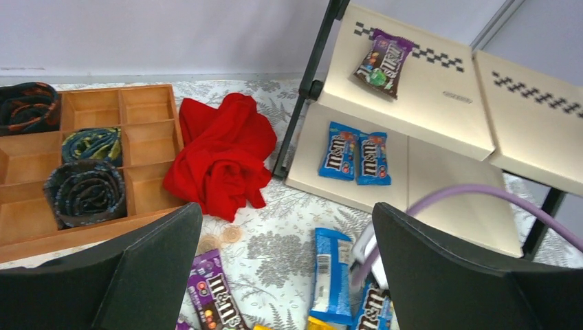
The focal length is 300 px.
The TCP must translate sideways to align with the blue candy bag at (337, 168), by 82 millimeters to the right.
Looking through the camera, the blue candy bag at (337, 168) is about 533 millimeters away.
